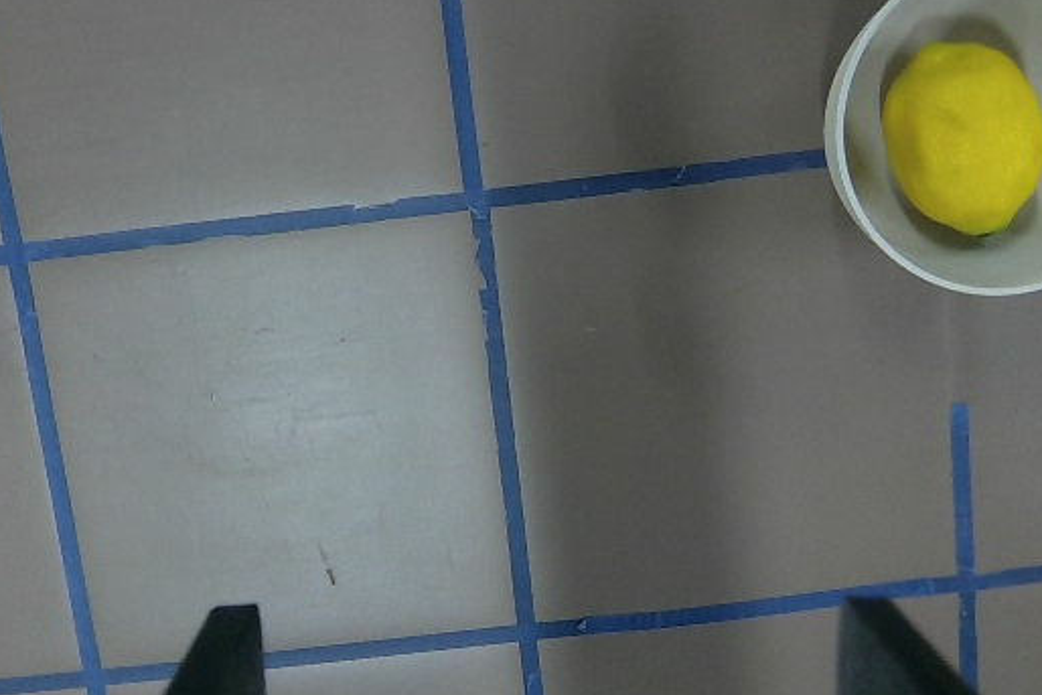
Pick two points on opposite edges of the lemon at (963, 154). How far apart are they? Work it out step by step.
Physical size ≈ 8.7 cm
Edges: (963, 43), (963, 232)
Apparent size = 232 - 43 = 189 px
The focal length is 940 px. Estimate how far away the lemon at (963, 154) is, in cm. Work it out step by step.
Depth = focal length * physical size / apparent size = 940 * 8.7 / 189 = 43.3 cm
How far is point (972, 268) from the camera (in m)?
0.44
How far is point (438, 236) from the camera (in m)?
0.48
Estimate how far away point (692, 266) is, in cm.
48.6
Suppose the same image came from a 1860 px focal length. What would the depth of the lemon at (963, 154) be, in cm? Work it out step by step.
Depth = focal length * physical size / apparent size = 1860 * 8.7 / 189 = 85.6 cm
